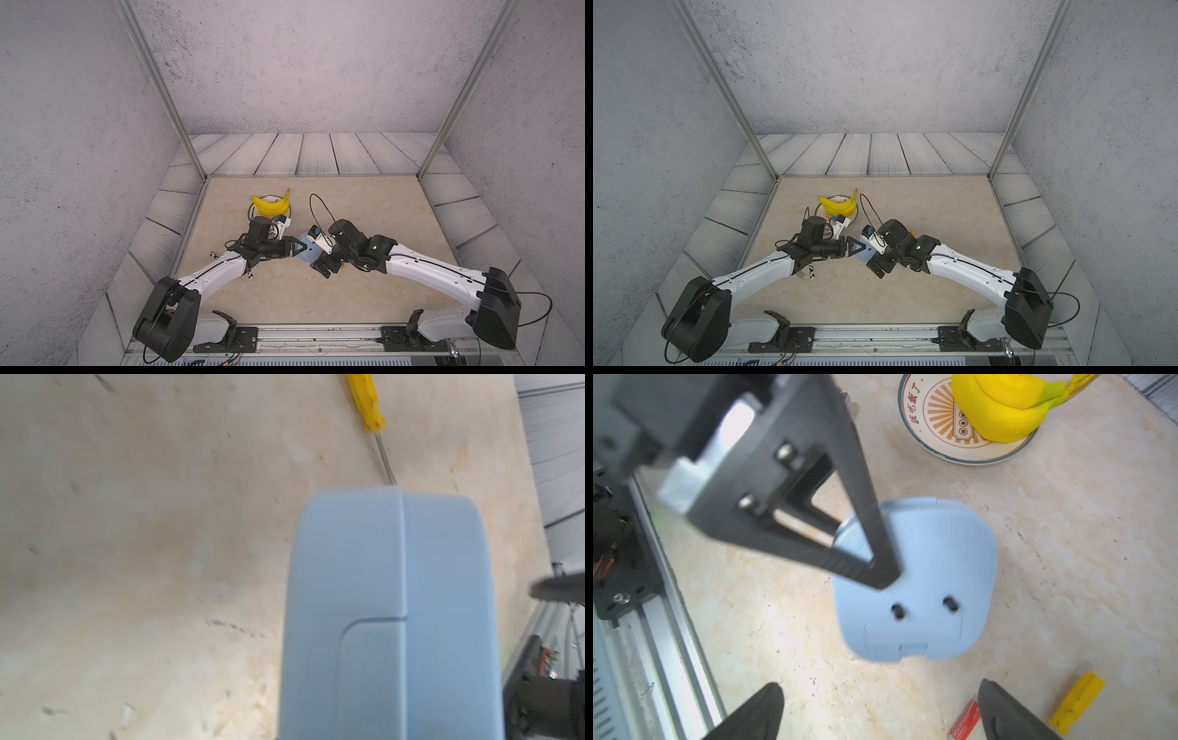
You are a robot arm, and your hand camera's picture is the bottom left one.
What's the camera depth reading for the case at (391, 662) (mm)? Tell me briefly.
Along the camera's viewing axis, the case at (391, 662) is 68 mm out.
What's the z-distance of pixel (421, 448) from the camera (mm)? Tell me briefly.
Pixel (421, 448) appears at a camera distance of 356 mm.
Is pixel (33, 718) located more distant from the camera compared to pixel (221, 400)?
no
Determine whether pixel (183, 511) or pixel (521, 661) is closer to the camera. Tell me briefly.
Out of pixel (183, 511) and pixel (521, 661), closest to the camera is pixel (183, 511).
